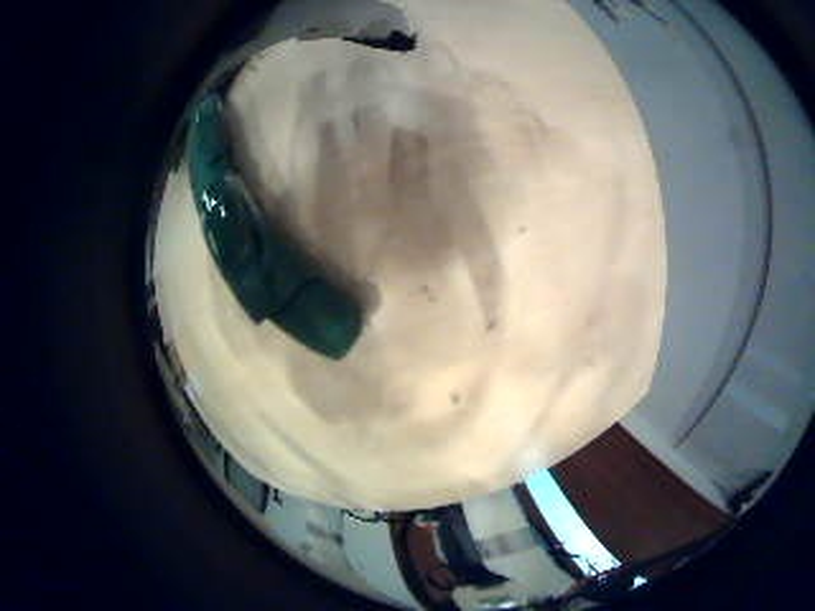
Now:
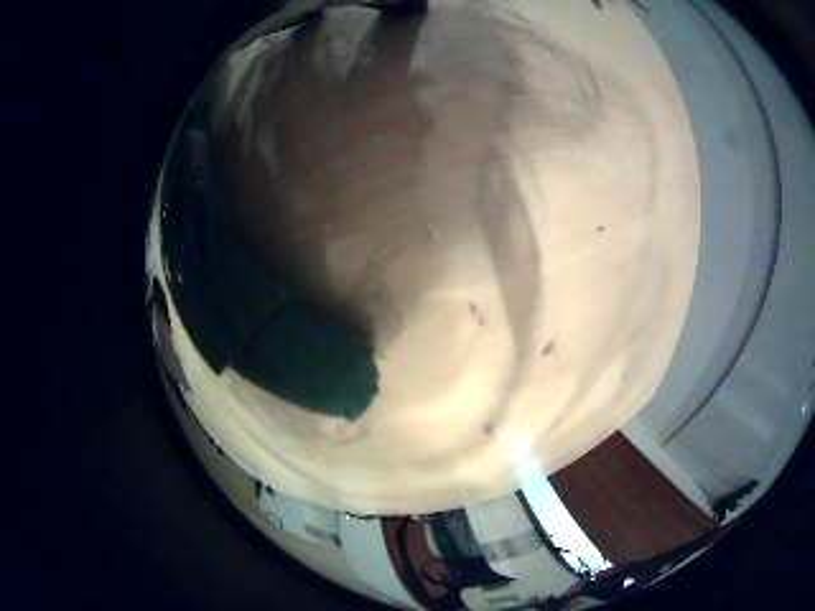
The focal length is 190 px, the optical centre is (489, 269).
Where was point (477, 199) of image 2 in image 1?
[417, 228]
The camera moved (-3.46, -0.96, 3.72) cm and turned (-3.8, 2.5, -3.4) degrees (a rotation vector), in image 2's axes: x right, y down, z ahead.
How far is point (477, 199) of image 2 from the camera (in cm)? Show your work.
Match in image 1: (417, 228)
Lens distortion: small
With the camera's turn undone = (417, 228) rotated by (3.8, -2.5, 3.4) degrees = (409, 209)
Parallax in x = 409 - 477 = -68 px
Pixels from centre = 409 - 489 = -80 px
Depth = (focal length × move right - pixels from centre × move ahead) / parallax = (190 × (-3.46) - (-80) × 3.72) / (-68) = (-657.4 - (-297.6)) / (-68) = -359.8 / (-68) = 5.3 cm
